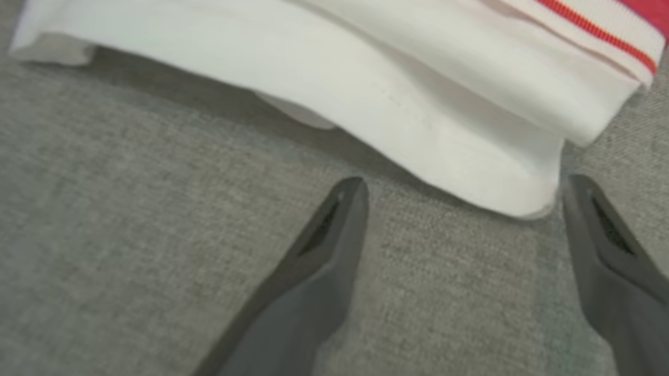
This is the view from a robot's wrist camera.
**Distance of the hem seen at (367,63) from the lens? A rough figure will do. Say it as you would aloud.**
ten centimetres

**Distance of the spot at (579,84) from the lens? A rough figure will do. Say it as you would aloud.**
ten centimetres

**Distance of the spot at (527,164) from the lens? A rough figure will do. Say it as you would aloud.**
eleven centimetres

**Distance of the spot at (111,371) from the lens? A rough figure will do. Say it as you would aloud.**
ten centimetres

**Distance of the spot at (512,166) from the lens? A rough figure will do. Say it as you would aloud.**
eleven centimetres

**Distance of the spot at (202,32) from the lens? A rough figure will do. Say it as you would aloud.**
eleven centimetres

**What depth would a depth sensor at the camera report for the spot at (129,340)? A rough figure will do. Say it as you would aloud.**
eleven centimetres

